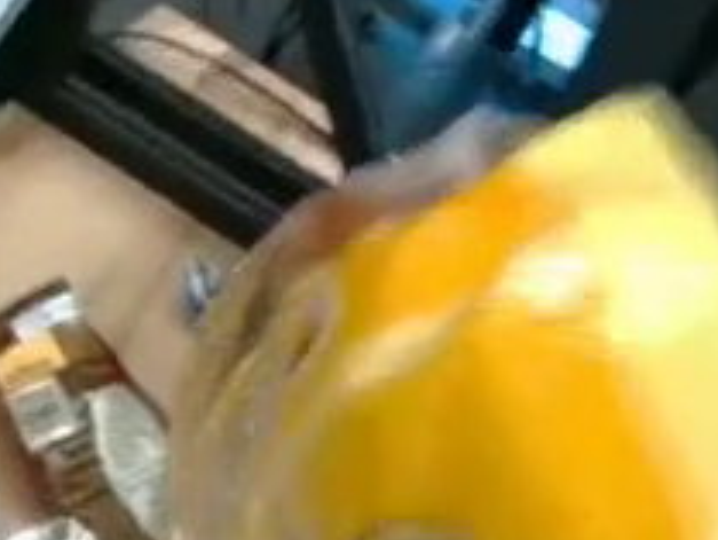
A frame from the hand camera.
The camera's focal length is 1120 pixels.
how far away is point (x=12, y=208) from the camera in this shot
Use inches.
It's about 19.6 inches away.
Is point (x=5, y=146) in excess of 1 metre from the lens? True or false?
False
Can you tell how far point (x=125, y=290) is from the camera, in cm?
Roughly 49.4 centimetres.
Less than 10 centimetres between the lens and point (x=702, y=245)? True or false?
True
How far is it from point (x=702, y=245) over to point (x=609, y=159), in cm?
About 1.0 centimetres.
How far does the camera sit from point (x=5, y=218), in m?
Close to 0.489 metres.
